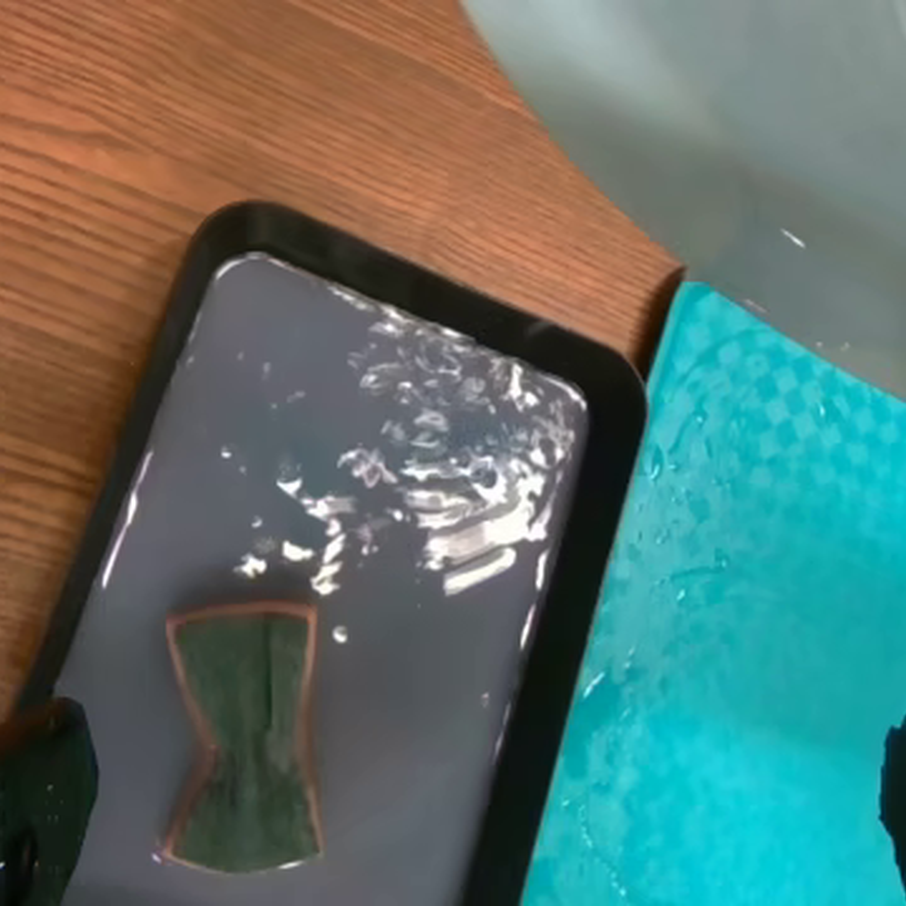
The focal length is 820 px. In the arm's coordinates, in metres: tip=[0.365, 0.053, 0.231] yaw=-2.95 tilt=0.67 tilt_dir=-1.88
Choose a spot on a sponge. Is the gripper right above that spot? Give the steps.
Sponge: at (242, 741)
Going straight down, the gripper lands at: (280, 614)
Error right in the image ≈ -0.011 m
Error up in the image ≈ -0.044 m
Image right, in the arm's axes = (cos(yaw), sin(yaw)) = (cos(-2.95), sin(-2.95)) = (-0.982, -0.190)
Image up, in the arm's axes = (-sin(yaw), cos(yaw)) = (0.190, -0.982)
Move = error right * image right + error up * image up = -0.011 * (-0.982, -0.190) + (-0.044) * (0.190, -0.982) = (0.002, 0.045) m
Target = tip + move = (0.365, 0.053) + (0.002, 0.045) = (0.367, 0.098) m
Distance to move = sqrt(0.002^2 + 0.045^2) = 0.045 m
Lined up (within 0.02 m)? 0.045 >= 0.02, so no
